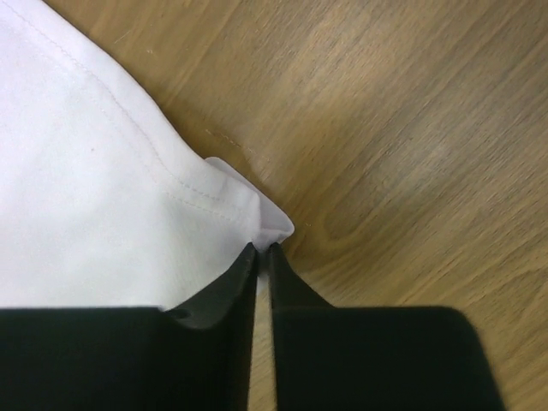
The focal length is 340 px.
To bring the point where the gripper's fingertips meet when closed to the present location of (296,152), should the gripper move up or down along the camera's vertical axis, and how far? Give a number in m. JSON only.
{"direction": "up", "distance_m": 0.042}

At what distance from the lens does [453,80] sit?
0.408 ft

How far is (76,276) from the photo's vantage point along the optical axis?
0.558ft

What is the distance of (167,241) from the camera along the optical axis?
6.10 inches

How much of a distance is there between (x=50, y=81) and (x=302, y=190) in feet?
0.395

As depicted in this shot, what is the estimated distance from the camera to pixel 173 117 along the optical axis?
14.3 cm

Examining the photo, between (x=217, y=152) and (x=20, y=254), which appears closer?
(x=217, y=152)

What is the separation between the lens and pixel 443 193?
135 mm

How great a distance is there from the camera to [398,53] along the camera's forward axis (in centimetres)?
12.5

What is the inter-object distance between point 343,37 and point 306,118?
3.3 centimetres

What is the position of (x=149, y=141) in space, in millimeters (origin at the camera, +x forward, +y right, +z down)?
(145, -55, -28)

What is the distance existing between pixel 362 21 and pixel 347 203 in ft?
0.228

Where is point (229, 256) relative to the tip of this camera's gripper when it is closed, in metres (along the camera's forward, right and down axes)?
(0.004, -0.015, 0.003)

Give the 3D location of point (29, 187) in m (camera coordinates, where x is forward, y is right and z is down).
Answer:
(0.160, -0.119, -0.009)

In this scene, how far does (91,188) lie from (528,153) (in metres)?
0.184

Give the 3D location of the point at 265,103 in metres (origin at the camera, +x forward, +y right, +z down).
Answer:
(0.136, -0.005, -0.042)

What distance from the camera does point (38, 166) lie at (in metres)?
0.156

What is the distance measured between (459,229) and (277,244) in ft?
0.247

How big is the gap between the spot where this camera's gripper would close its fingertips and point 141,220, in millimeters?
58

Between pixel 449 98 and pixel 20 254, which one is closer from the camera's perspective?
pixel 449 98

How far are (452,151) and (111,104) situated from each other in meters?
0.142

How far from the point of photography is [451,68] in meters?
0.123

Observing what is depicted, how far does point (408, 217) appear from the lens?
5.49 inches

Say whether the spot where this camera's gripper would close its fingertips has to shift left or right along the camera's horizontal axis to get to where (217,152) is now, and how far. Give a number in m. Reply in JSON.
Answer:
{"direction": "left", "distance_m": 0.019}
